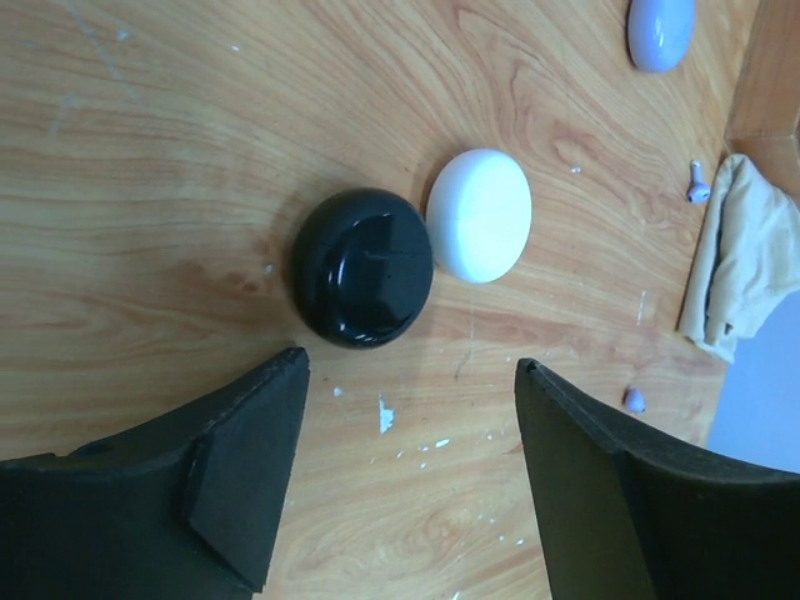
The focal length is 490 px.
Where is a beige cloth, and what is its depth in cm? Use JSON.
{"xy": [745, 269], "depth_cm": 45.4}
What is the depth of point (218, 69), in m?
0.118
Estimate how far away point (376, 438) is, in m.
0.186
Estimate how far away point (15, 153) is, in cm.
9.5
